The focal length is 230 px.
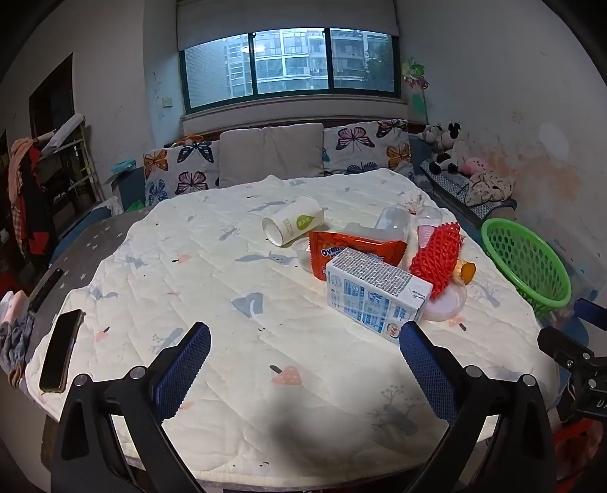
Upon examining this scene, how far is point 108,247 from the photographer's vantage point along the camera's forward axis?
46.8 centimetres

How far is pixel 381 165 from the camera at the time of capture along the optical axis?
1194mm

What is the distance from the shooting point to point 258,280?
0.325 meters

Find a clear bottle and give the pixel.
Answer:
(393, 220)

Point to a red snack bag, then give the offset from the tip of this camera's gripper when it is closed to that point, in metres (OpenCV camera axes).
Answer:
(341, 241), offset (0.044, -0.053, 0.128)

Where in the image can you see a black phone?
(61, 349)

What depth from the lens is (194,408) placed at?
17.7 cm

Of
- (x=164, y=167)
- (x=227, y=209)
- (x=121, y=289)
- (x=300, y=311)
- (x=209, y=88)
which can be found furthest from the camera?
(x=209, y=88)

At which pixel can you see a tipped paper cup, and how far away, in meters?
(294, 224), 0.362 meters

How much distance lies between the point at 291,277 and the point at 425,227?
212mm

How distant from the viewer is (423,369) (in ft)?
0.260

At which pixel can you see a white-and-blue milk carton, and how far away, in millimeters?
[374, 294], 213 millimeters

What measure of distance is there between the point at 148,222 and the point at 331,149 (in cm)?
99.9

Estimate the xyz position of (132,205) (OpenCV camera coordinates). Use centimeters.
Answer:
(-118.4, -36.9, 128.9)

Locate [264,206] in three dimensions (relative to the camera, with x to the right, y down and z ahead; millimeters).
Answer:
(-88, -120, 527)

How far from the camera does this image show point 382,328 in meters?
0.227

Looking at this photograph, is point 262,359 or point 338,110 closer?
point 262,359

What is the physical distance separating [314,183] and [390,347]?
507 millimetres

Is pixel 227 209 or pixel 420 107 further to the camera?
pixel 420 107

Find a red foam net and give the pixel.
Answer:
(436, 262)

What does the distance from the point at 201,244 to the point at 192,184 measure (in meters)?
0.939

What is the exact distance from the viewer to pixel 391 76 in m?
1.626

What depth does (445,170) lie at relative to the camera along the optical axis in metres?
1.164
